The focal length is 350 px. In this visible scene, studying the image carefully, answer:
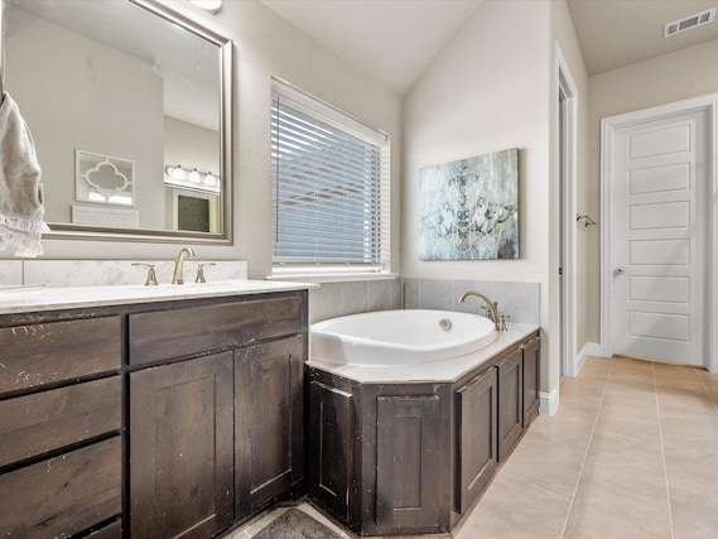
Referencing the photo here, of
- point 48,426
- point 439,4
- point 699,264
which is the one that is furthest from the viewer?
point 699,264

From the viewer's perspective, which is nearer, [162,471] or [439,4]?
[162,471]

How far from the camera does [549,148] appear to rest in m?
2.34

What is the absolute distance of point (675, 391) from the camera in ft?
8.96

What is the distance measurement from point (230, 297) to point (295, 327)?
1.13 ft

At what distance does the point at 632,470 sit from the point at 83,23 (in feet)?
10.3

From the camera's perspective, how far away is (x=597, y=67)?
141 inches

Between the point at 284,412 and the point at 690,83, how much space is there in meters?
4.35

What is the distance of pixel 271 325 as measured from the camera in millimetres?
1429

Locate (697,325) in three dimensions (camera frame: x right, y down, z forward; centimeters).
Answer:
(309, 51, 328)

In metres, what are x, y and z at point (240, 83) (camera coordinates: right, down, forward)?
(-0.64, -1.00, 1.89)

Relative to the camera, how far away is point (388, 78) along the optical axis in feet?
9.35

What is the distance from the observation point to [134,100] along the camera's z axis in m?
1.54

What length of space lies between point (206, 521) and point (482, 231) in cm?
230

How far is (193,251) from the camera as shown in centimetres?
168

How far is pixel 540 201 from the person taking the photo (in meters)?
2.37

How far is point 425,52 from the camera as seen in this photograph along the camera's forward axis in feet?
9.18

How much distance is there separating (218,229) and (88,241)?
56 centimetres

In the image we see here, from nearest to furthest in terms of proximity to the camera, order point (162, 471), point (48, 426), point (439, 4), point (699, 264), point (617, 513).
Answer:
point (48, 426)
point (162, 471)
point (617, 513)
point (439, 4)
point (699, 264)

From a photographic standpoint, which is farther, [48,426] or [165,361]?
[165,361]

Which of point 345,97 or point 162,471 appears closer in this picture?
point 162,471

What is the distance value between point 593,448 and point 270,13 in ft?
9.98

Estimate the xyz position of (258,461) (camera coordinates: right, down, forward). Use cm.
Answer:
(-40, 75, 137)
